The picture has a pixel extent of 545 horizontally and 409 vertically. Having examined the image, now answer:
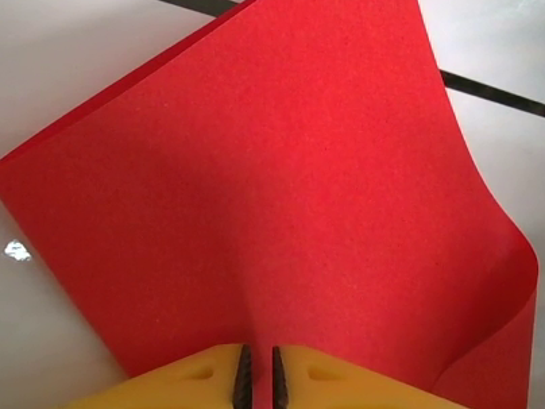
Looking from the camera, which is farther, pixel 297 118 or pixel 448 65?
pixel 448 65

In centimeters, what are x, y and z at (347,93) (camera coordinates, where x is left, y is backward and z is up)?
(-1.5, -10.9, 2.3)

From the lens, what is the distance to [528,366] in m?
0.15

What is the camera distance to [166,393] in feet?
0.24

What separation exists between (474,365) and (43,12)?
123mm

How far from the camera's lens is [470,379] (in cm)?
13.5

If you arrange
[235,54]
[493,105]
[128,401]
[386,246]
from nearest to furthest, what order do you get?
[128,401] < [235,54] < [386,246] < [493,105]

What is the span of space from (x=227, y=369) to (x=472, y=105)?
9.5 centimetres

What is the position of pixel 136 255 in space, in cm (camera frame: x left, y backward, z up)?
(2.1, -8.4, -0.8)

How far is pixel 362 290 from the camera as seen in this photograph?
0.11m

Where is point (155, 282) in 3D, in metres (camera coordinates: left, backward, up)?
(0.019, -0.086, -0.012)

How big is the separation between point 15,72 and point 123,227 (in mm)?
28

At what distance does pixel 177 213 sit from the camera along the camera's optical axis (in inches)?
3.44

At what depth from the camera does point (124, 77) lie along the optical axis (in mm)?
84

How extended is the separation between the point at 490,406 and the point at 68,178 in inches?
4.67

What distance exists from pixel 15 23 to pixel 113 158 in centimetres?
2.4

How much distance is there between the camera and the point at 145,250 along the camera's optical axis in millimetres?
84

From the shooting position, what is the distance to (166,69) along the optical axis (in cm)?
8.6

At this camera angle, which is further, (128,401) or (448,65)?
(448,65)

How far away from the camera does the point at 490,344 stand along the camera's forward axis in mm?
139

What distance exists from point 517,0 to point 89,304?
0.14m

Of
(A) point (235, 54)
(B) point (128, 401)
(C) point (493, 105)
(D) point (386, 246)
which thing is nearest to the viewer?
(B) point (128, 401)
